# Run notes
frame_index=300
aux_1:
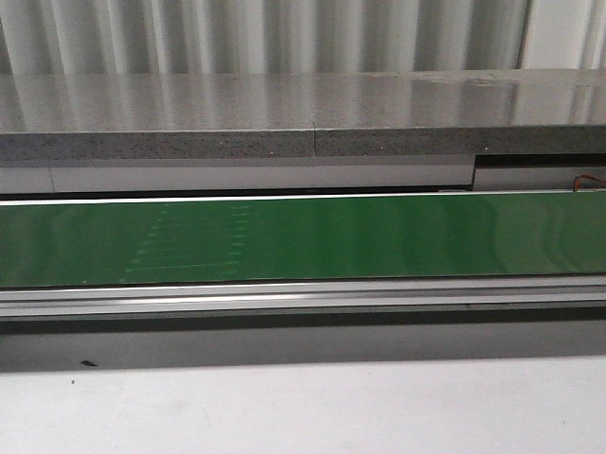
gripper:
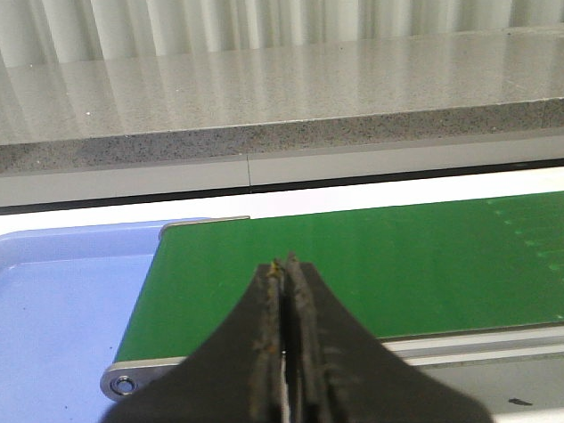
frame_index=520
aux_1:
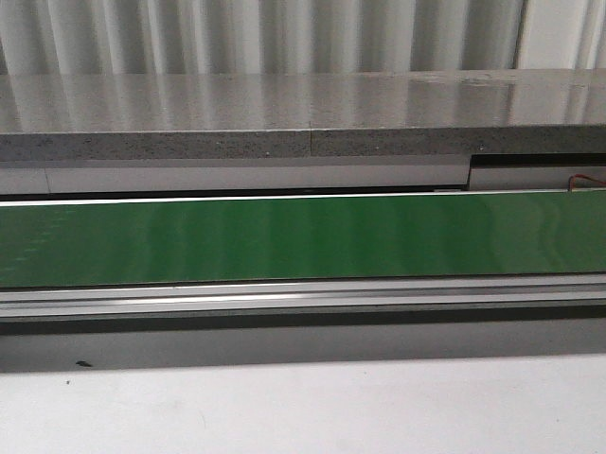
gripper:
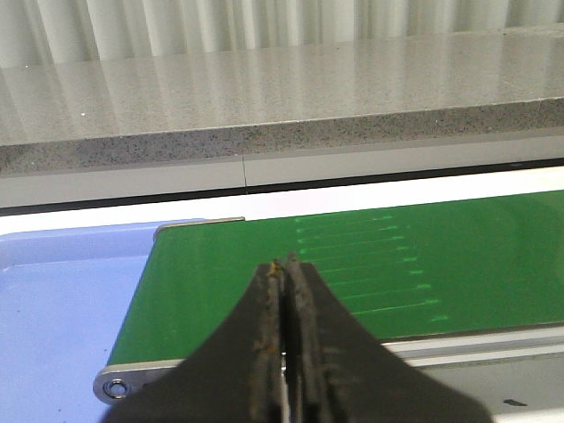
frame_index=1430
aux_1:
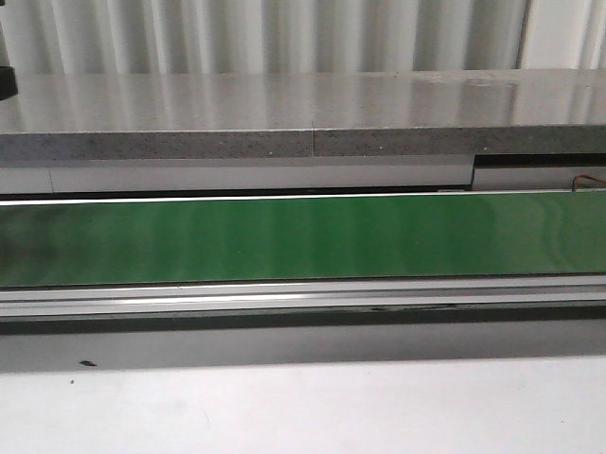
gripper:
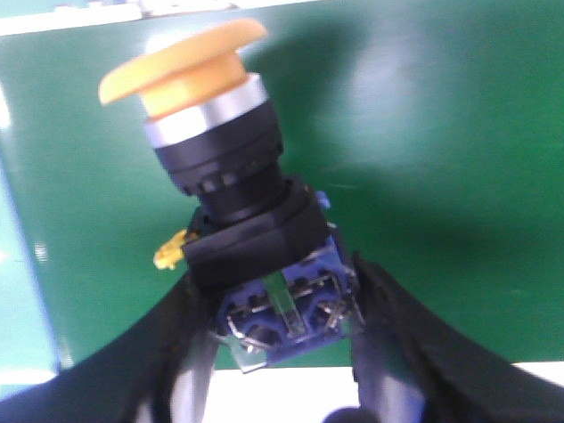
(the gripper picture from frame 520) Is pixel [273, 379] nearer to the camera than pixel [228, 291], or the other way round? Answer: pixel [273, 379]
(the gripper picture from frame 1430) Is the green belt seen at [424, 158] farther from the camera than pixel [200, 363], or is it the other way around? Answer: green belt seen at [424, 158]
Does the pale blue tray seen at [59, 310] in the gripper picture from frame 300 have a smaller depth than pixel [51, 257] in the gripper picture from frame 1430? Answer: no
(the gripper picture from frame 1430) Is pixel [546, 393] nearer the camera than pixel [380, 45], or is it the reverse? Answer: pixel [546, 393]
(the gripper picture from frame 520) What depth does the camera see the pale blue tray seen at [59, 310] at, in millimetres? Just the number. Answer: 399
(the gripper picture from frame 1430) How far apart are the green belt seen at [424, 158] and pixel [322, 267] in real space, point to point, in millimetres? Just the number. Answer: 79
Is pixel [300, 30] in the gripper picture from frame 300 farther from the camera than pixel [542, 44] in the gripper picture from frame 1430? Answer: yes
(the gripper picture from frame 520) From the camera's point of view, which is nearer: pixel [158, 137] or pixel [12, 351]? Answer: pixel [12, 351]
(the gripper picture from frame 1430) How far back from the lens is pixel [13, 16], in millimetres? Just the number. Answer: 162
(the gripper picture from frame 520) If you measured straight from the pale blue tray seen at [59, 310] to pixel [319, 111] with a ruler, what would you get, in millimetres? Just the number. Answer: 363
